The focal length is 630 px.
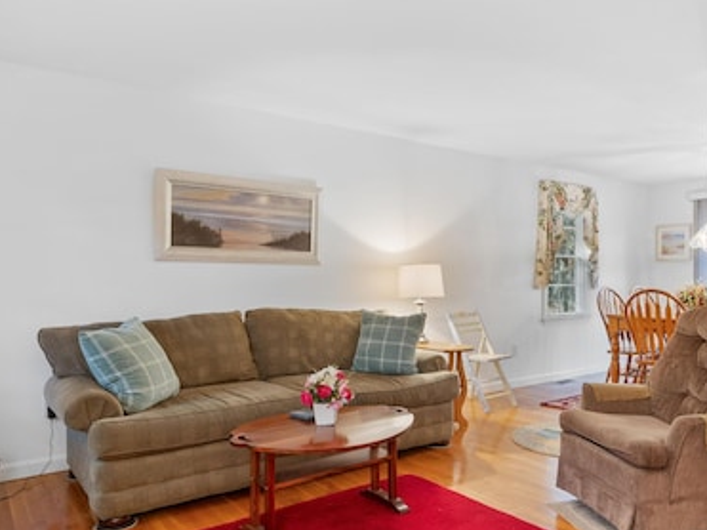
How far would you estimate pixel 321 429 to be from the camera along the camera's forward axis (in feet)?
9.32

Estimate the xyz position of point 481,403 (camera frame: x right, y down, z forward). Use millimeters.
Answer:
(1067, 1145, 5095)

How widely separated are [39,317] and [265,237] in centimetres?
143

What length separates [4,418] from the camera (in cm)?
359

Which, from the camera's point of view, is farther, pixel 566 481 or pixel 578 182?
pixel 578 182

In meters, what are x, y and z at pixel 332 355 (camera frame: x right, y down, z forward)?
(-0.13, 0.60, 4.21)

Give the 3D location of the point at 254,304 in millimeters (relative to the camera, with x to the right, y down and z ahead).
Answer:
(-661, 269, 4394)

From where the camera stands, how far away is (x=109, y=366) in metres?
3.14

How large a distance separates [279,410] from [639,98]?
2.91 m

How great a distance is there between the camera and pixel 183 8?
2839 millimetres

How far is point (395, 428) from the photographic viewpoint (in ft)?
9.38

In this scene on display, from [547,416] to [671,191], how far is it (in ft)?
12.2

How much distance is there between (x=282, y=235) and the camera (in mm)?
4500

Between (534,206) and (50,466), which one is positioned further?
(534,206)

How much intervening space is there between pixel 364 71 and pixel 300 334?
67.2 inches

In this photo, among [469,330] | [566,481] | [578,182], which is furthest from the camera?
[578,182]

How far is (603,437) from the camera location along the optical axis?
2.57 meters

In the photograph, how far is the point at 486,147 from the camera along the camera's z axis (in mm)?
5420

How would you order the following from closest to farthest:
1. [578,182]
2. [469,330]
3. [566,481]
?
[566,481] < [469,330] < [578,182]

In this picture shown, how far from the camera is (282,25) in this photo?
2973 millimetres

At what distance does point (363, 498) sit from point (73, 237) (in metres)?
2.20

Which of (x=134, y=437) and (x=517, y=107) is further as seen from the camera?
(x=517, y=107)

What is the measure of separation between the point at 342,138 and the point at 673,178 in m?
4.10
